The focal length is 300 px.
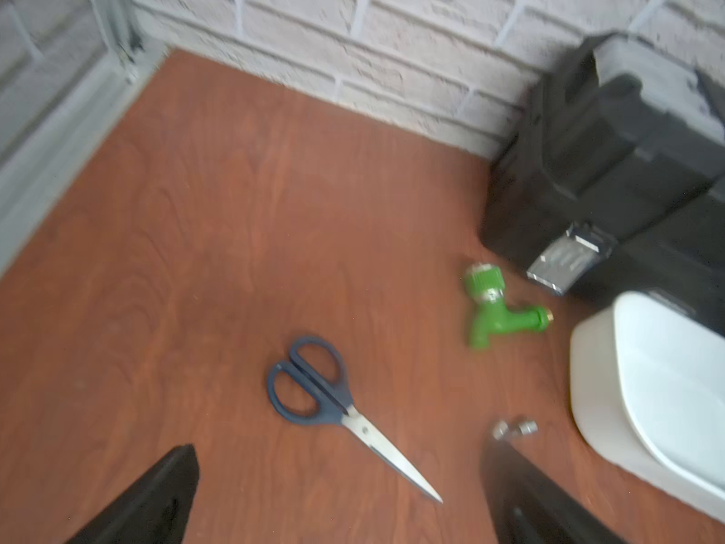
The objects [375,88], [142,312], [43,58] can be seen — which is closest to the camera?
[142,312]

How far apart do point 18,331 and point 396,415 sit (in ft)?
0.991

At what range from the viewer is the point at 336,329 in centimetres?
28.7

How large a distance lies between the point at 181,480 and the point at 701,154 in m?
0.404

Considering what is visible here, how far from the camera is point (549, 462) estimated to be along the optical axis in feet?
0.969

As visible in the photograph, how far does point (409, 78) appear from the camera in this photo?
0.433 m

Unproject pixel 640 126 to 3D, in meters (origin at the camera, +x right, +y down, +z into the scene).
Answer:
(0.228, -0.112, 0.270)

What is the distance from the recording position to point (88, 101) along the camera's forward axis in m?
0.359

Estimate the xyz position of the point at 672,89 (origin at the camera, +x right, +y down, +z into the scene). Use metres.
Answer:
(0.306, -0.169, 0.328)

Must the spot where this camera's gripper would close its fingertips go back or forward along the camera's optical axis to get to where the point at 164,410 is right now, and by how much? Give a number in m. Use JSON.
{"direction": "forward", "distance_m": 0.121}

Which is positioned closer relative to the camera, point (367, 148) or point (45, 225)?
point (45, 225)

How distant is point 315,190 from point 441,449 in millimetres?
282

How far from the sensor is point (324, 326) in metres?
0.285

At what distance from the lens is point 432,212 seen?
404 millimetres

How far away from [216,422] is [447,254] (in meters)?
0.292

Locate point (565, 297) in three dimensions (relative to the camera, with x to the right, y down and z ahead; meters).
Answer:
(0.255, 0.031, 0.403)

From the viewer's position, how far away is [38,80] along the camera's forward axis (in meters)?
0.303

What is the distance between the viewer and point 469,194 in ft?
1.460

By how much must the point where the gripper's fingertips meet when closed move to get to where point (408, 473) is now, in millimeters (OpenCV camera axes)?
(42, 101, 153)

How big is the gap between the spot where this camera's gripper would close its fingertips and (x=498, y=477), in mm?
45

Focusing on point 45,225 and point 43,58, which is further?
point 43,58

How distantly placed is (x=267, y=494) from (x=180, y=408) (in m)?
0.088

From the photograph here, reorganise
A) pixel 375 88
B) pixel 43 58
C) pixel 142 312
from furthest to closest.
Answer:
pixel 375 88 > pixel 43 58 > pixel 142 312

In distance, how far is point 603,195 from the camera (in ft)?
0.960

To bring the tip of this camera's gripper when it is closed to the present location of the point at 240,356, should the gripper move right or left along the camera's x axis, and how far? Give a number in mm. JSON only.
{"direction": "left", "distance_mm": 97}

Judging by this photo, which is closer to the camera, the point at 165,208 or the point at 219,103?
the point at 165,208

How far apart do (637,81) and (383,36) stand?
271 mm
